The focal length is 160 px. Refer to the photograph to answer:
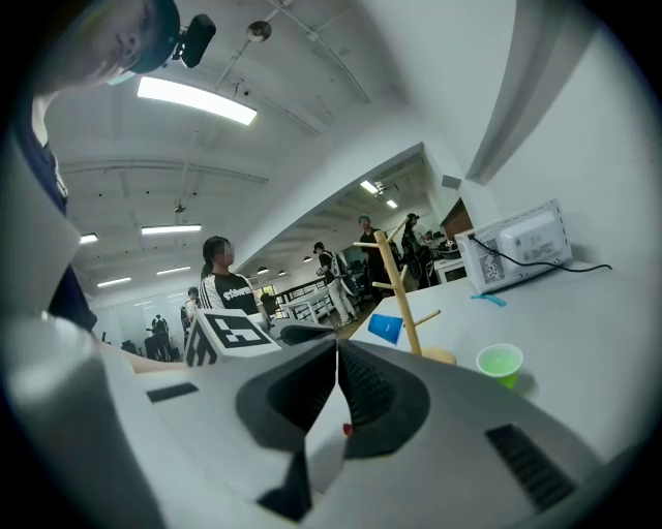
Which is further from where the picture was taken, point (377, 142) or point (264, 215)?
point (264, 215)

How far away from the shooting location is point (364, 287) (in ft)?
12.160

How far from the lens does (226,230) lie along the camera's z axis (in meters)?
4.255

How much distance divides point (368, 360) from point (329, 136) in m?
2.869

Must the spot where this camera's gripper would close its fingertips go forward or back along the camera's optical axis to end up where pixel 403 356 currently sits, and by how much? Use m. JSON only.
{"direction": "back", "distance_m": 0.034}

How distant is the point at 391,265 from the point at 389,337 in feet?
0.533

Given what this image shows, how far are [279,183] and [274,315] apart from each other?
265.0cm

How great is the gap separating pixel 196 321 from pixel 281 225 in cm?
306.1

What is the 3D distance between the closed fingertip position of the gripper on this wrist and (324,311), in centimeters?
395.3

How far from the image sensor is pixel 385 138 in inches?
66.75

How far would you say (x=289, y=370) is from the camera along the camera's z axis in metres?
0.062

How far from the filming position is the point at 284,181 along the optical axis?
2.709 metres

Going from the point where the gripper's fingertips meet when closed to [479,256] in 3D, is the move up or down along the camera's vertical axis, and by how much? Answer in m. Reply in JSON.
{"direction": "up", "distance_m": 0.069}

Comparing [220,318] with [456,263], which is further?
[456,263]

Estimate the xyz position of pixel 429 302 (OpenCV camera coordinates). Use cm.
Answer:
(44.4, 19.7, 66.7)

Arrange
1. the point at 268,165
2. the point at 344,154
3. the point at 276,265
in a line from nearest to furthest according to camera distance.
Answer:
the point at 344,154 → the point at 268,165 → the point at 276,265

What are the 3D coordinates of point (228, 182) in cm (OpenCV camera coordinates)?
(-223.8, -162.4, 262.2)

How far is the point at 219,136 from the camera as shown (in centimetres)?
158.5

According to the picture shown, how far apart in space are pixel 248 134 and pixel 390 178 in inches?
130.41

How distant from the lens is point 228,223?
4099mm

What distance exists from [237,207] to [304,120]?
2.870m

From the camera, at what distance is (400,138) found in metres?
1.597

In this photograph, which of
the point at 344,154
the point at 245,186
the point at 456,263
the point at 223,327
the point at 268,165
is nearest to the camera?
the point at 223,327

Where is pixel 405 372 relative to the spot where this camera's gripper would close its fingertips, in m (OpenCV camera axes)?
(0.039, -0.002, -0.048)

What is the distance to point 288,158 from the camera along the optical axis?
2572 millimetres

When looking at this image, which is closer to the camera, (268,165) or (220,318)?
(220,318)

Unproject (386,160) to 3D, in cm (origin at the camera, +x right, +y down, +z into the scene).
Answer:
(64.1, -130.3, 176.3)
